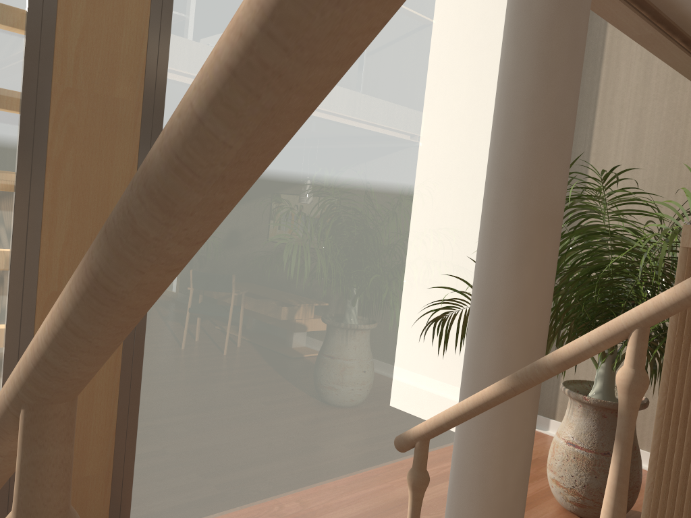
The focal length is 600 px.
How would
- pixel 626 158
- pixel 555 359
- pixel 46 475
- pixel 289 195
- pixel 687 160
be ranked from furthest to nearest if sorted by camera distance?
1. pixel 626 158
2. pixel 687 160
3. pixel 289 195
4. pixel 555 359
5. pixel 46 475

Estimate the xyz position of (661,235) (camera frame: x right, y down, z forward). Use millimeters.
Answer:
(1368, -101, 2589)

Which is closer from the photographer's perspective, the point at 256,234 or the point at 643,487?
the point at 256,234

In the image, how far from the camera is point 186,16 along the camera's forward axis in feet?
8.61

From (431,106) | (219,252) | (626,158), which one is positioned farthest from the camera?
(626,158)

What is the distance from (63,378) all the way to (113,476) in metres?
2.62

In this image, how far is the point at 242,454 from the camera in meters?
3.12

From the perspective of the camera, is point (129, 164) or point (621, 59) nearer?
point (129, 164)

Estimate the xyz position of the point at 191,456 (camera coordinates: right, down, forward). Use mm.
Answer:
(-751, 964, 2914)

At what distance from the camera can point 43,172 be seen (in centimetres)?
229

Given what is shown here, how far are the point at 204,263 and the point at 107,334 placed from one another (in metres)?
2.59

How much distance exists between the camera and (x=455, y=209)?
4.12m

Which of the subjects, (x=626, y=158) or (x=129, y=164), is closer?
(x=129, y=164)

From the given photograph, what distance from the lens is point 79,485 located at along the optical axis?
2.54 meters

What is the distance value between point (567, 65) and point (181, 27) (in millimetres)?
1810

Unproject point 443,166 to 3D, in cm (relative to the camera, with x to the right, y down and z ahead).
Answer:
(65, -61, 397)

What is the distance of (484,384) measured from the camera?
1488 millimetres

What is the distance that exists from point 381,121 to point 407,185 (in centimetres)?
45

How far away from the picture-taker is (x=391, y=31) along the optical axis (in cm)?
348

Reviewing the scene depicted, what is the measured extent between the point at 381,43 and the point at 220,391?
213 cm

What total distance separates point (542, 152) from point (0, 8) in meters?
1.95

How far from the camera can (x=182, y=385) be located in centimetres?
283

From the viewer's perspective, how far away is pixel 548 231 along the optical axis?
1.45m
